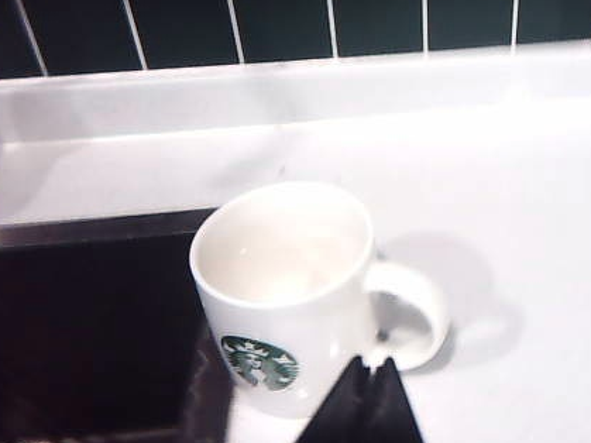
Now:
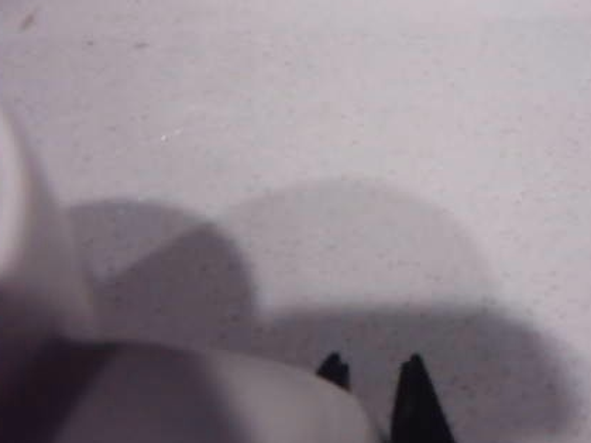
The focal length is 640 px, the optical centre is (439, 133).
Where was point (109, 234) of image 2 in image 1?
hidden
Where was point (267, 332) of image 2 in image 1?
hidden
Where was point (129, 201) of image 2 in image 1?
hidden
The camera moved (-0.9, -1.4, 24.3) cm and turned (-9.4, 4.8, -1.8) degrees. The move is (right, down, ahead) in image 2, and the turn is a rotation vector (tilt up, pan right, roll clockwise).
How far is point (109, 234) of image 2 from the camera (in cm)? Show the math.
In image 1: hidden, so can't triangulate
Depth ≈ 17.8 cm
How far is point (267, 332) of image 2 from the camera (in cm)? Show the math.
In image 1: hidden, so can't triangulate
Depth ≈ 16.0 cm
